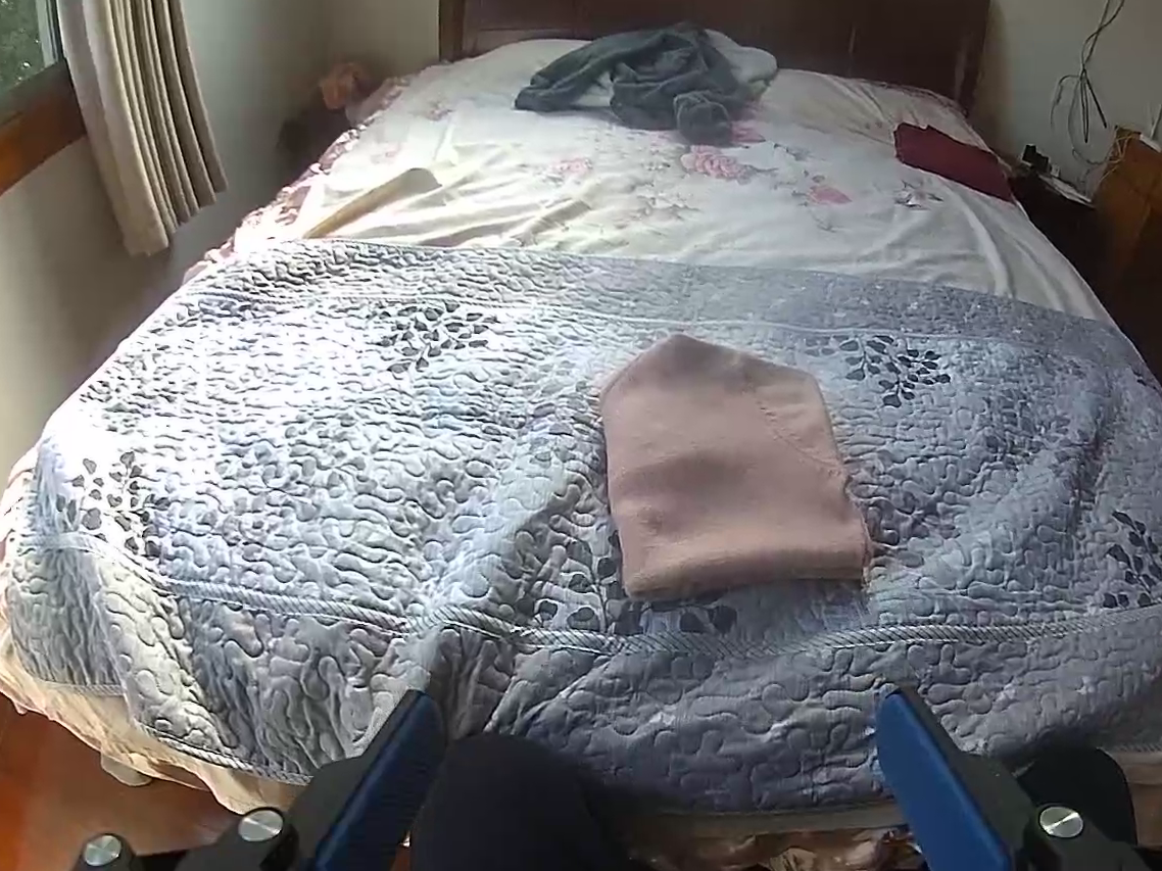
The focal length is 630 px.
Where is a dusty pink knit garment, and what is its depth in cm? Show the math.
Pixel: (729, 474)
Edge pixels: (606, 473), (837, 450)
Size in pixels = √((837 - 606)² + (473 - 450)²) = 232 px
True size ≈ 22.4 cm
Depth = focal length × true size / size in pixels = 630 × 22.4 / 232 = 60.8 cm
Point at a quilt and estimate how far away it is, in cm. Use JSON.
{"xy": [302, 482], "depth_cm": 55.7}
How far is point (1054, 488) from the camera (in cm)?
62.3
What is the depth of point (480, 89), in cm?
135.0
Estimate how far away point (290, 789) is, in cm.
45.4
